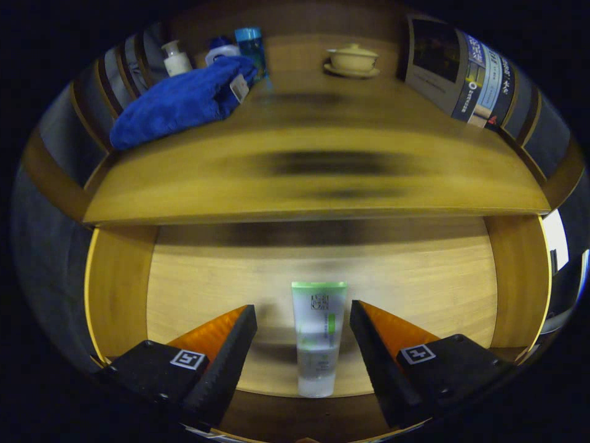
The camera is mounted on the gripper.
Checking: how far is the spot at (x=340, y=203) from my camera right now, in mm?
107 mm
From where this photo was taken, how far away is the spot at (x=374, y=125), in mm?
145 mm
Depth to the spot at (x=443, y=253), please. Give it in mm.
193 mm
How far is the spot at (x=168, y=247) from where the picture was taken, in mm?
232 mm
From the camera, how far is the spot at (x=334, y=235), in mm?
218 mm
